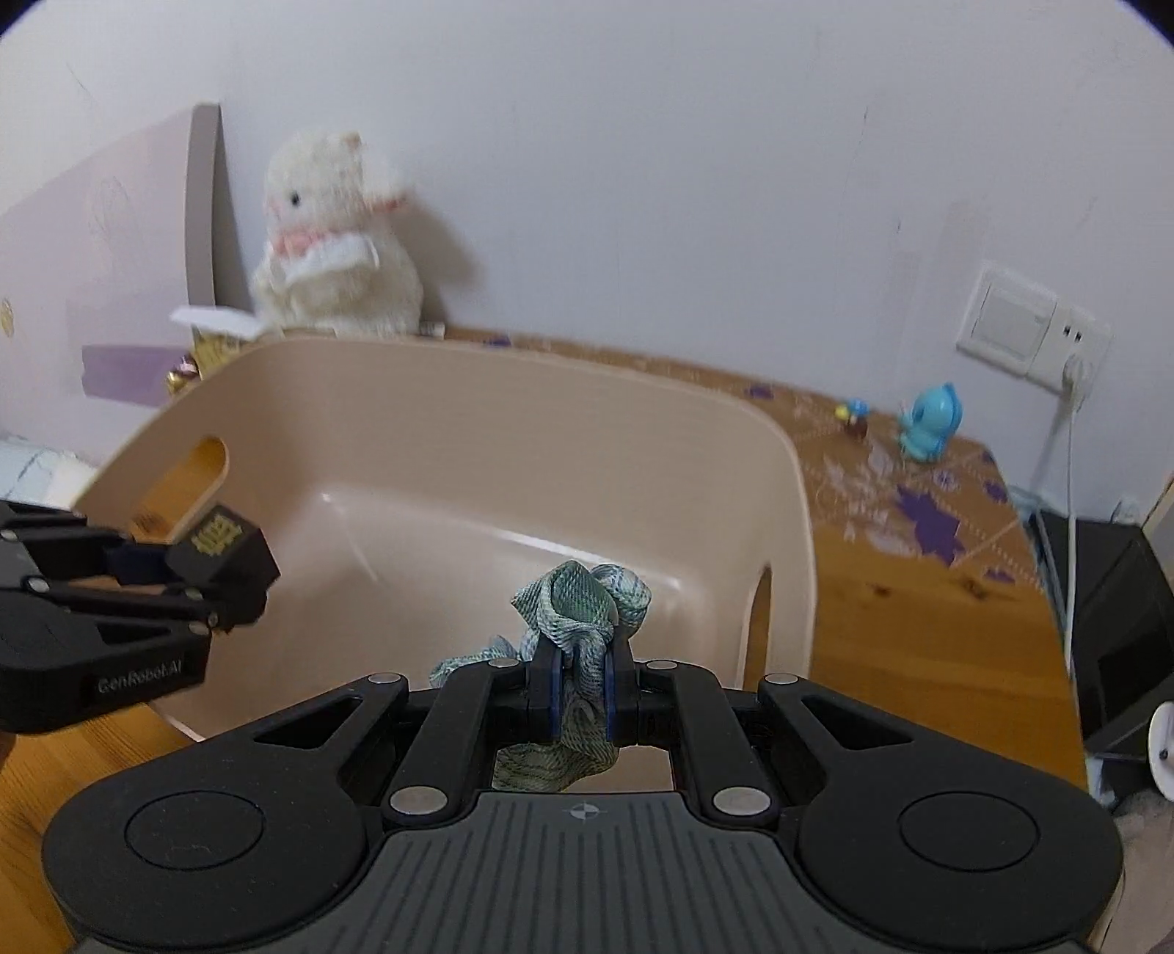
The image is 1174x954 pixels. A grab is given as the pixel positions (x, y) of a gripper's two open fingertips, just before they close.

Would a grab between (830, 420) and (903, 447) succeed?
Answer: No

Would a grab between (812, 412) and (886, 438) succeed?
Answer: Yes

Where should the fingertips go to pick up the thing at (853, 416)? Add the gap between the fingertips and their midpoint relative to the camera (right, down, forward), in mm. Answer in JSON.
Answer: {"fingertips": [[817, 412], [880, 435]], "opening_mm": 61, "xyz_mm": [230, -80, 431]}

